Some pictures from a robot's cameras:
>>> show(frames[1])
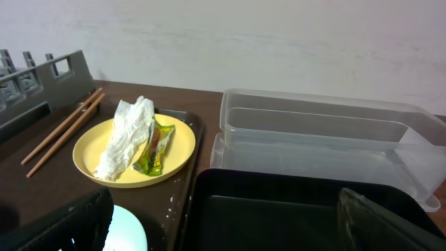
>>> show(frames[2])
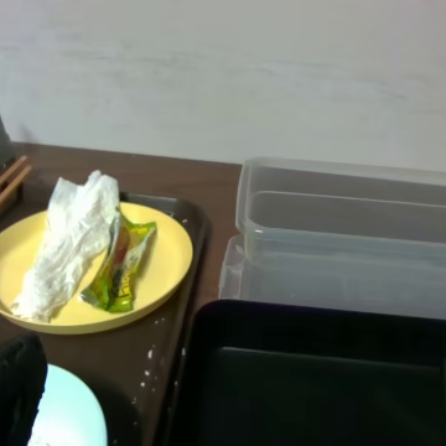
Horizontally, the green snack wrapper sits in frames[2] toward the left.
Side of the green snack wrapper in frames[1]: left.
